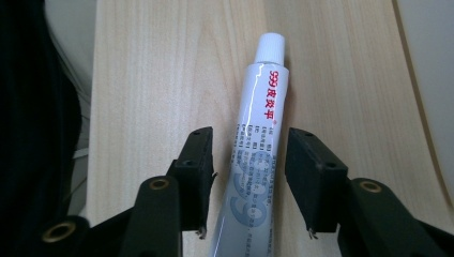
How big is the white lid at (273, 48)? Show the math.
Real span ≈ 1.2 cm
Edges: (258, 47), (284, 49)
Apparent span = √((284 - 258)² + (49 - 47)²) = 26 px
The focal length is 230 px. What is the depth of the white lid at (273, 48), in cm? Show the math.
Distance = focal length · real span / apparent span = 230 · 1.2 / 26 = 10.6 cm
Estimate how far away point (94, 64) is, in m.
0.14
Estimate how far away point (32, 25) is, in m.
0.22
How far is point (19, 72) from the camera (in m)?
0.20
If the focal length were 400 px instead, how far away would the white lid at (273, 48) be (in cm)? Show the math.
Distance = focal length · real span / apparent span = 400 · 1.2 / 26 = 18.5 cm
